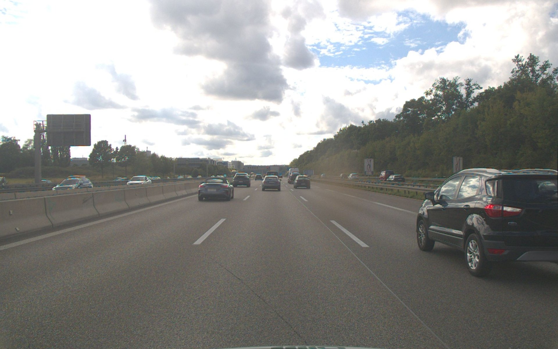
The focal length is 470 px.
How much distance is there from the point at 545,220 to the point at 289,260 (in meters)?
4.18

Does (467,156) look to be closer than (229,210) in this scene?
No

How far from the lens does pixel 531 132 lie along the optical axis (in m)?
49.0

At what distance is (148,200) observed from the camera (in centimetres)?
2347

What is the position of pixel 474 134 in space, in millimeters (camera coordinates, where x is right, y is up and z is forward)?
(26037, 4773, 63952)

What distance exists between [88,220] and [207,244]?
688cm

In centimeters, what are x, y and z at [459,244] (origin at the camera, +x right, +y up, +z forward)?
(306, -121, 817)

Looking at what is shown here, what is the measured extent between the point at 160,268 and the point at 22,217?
6.33 meters

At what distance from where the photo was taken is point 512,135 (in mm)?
51641

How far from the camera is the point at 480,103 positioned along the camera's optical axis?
73.9 metres

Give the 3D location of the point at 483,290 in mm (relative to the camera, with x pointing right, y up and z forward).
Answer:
(2717, -1536, 6392)

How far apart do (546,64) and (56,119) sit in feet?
217

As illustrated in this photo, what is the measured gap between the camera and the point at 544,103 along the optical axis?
45499mm

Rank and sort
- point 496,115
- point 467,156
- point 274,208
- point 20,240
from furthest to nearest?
point 467,156, point 496,115, point 274,208, point 20,240

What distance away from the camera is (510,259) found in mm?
6460

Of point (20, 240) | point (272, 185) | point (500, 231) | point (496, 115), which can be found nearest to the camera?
point (500, 231)

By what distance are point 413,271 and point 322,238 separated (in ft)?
12.6

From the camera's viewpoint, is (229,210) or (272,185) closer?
(229,210)

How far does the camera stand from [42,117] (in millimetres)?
52994

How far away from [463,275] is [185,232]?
7480mm

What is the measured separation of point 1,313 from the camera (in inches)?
205

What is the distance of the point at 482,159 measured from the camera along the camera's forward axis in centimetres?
5771
